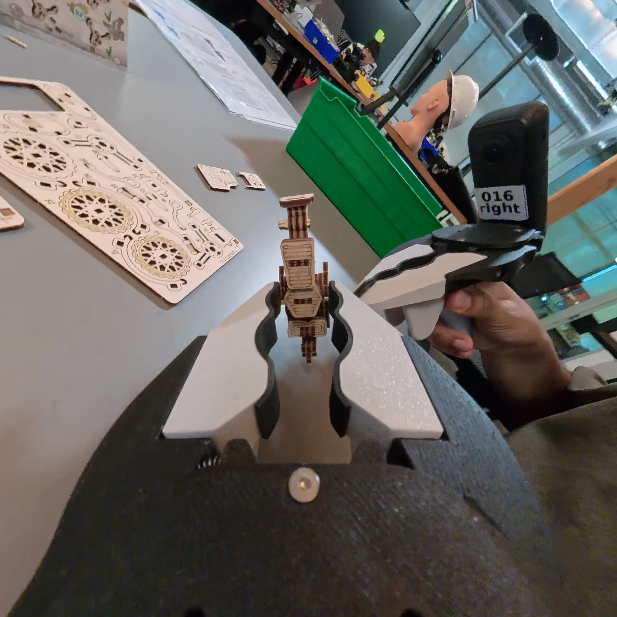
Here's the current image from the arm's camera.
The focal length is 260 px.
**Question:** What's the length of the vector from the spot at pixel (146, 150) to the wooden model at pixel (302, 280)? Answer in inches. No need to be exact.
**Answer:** 7 in

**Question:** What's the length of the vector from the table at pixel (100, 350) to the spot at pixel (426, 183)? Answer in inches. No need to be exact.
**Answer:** 67 in

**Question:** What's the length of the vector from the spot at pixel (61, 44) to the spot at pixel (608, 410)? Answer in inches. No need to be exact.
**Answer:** 22 in

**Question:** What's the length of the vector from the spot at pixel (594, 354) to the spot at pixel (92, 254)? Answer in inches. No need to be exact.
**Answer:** 147 in

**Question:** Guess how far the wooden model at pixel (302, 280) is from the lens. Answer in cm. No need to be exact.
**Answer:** 13 cm

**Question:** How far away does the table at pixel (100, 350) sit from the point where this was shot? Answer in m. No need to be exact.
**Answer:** 0.12 m

